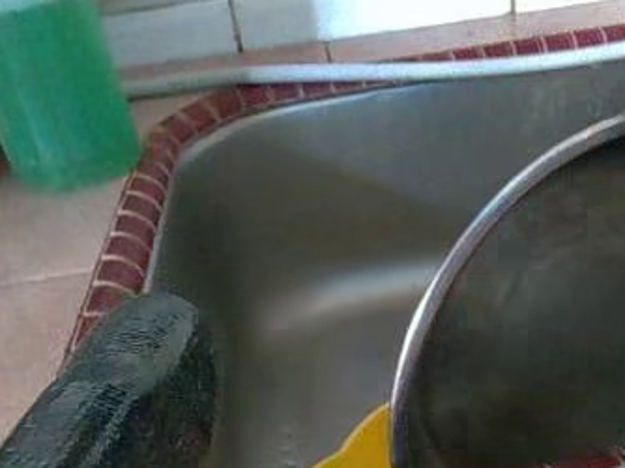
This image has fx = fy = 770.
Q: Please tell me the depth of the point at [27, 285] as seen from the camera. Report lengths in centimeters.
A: 30.0 cm
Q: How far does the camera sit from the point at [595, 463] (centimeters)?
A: 17.2 cm
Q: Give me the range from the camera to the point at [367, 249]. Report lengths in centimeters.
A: 49.6 cm
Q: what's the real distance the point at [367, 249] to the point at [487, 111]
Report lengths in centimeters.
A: 11.7 cm
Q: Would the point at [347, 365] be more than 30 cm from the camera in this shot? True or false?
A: True
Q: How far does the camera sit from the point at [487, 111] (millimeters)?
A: 466 mm
